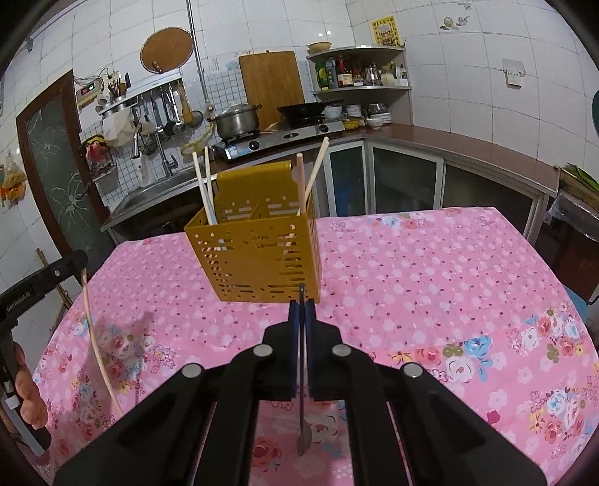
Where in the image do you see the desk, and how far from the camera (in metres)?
(431, 269), 0.304 metres

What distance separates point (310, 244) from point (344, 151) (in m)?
1.145

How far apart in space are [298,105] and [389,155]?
59.4 cm

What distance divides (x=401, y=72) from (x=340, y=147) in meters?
0.848

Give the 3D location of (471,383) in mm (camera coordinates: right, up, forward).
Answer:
(179, -143, 158)

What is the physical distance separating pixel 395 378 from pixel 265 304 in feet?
0.848

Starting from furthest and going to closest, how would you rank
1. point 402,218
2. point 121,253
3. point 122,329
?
point 121,253 > point 402,218 > point 122,329

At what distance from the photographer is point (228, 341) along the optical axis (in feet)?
0.862

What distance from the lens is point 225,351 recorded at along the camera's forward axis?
25.0 cm

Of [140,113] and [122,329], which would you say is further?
[140,113]

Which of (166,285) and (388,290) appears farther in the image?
(166,285)

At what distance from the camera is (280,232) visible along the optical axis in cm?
24.2

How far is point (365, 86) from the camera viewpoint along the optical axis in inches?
49.52

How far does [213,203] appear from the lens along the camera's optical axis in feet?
1.005

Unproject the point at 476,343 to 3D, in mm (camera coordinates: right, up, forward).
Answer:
(204, -113, 192)

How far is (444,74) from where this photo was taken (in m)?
0.954

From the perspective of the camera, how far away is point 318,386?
2.56 inches

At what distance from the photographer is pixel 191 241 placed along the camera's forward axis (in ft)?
0.870

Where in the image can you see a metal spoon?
(304,439)
